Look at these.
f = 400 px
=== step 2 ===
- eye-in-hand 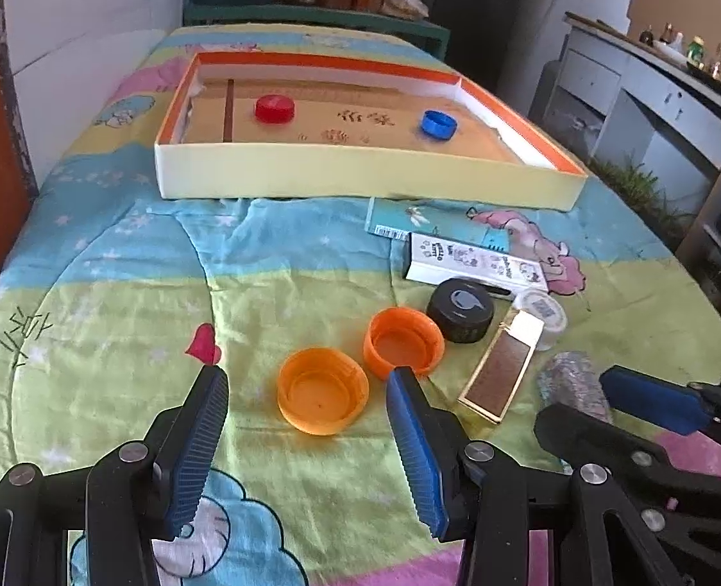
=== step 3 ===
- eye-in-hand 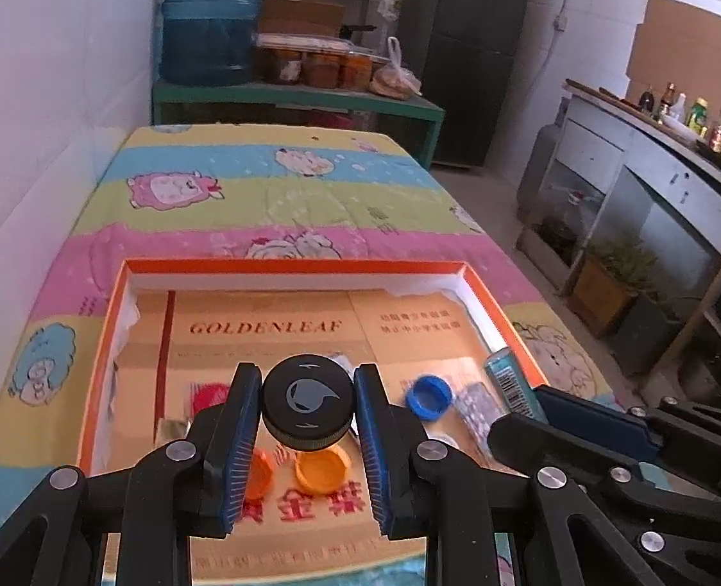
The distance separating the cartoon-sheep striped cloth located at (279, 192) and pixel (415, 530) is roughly 444 mm.
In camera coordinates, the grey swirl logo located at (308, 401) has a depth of 115 mm.
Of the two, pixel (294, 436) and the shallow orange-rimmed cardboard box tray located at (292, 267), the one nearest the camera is pixel (294, 436).
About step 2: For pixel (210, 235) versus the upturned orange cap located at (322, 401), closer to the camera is the upturned orange cap located at (322, 401).
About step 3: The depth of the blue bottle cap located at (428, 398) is 264 mm.
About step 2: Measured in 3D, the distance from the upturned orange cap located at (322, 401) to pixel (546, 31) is 2553 mm.
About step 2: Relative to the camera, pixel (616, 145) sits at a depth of 1229 mm.
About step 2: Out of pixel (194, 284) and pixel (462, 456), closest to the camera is pixel (462, 456).
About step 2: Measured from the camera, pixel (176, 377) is 128 mm away.
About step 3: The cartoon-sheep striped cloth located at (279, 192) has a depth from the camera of 466 mm.
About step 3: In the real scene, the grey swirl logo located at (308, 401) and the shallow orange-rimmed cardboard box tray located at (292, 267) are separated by 211 mm, point to point.
